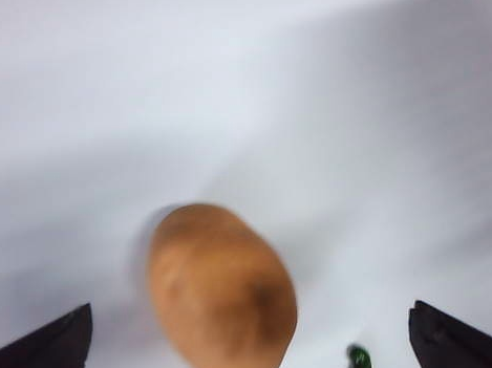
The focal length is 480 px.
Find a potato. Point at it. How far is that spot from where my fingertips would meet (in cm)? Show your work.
Where the fingertips would meet: at (253, 319), depth ~ 13.3 cm
Potato: at (222, 297), depth ~ 20.3 cm
Forward = object depth - fingertip depth = 20.3 - 13.3 = 7.0 cm
Right of the fingertips ~ -1.3 cm
Down from the fingertips ~ 0.5 cm
Distance = sqrt(forward**2 + right**2 + down**2) = sqrt(7.0**2 + (-1.3)**2 + 0.5**2) = 7.1 cm
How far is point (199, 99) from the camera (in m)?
0.31
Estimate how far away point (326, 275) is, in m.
0.29
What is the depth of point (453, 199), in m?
0.32
